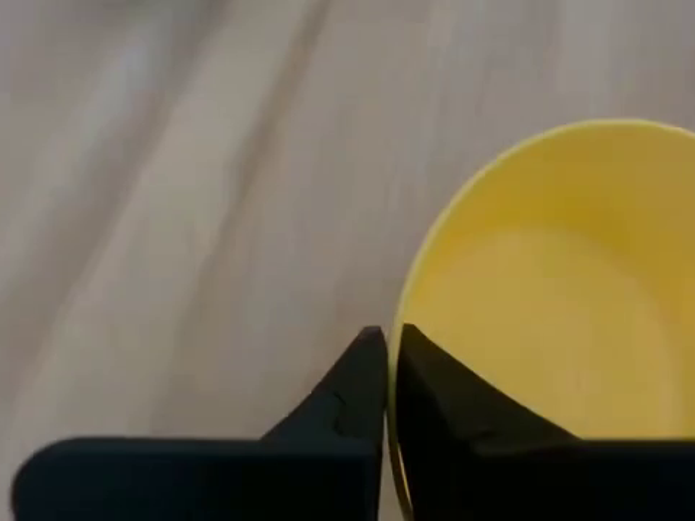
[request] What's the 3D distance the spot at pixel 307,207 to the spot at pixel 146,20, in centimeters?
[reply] 13.2 centimeters
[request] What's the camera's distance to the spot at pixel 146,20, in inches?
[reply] 9.0 inches
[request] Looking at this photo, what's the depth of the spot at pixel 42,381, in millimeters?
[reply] 165 millimeters
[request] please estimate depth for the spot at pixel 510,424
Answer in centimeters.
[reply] 6.2 centimeters
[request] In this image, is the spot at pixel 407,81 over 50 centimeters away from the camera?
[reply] no
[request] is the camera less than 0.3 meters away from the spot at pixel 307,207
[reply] yes
